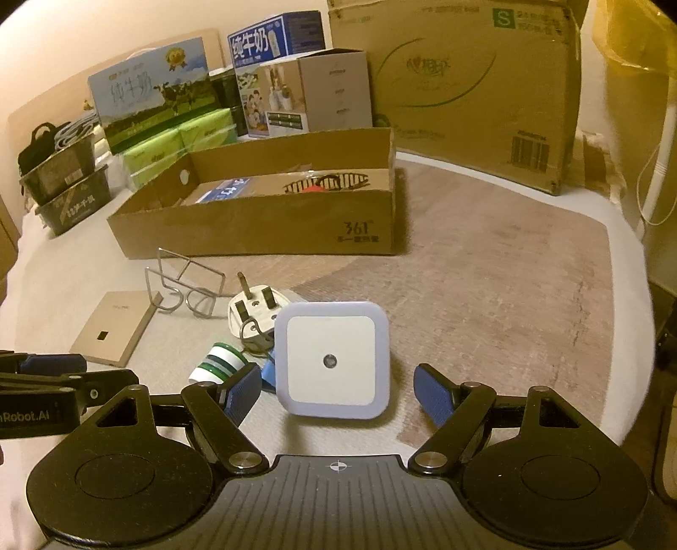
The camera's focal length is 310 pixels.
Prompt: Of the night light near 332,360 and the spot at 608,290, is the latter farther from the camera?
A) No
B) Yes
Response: B

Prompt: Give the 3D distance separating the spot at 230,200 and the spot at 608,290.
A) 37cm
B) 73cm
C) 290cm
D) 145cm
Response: A

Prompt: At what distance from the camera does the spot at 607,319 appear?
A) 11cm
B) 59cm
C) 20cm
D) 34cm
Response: C

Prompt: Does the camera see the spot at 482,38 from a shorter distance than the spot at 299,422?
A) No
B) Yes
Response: A

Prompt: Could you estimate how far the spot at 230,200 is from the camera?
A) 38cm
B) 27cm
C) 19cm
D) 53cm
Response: B

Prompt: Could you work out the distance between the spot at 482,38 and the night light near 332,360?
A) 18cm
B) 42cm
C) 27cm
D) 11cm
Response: B

